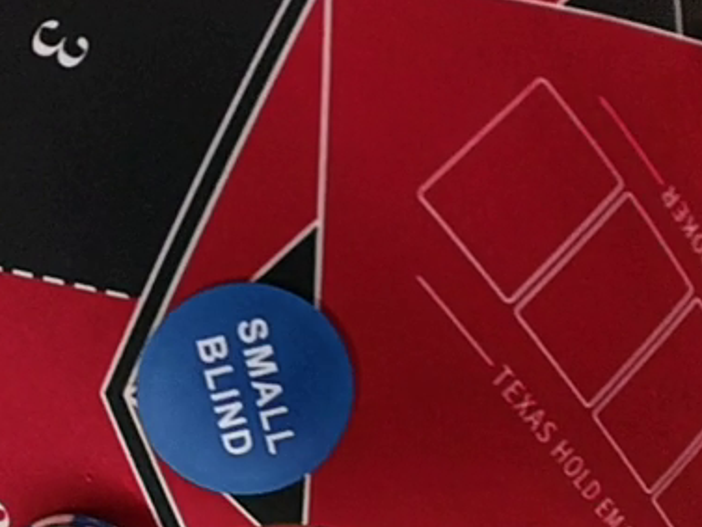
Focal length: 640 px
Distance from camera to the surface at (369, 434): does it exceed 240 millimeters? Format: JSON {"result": false}
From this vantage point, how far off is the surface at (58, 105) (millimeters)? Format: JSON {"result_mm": 132}
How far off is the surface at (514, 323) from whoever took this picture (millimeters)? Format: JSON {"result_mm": 154}
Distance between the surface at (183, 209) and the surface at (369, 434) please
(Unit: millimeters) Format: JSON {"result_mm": 68}
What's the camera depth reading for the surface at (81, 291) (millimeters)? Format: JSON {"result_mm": 135}
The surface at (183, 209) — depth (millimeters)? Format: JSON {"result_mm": 138}
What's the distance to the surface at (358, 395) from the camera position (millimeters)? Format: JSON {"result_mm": 147}
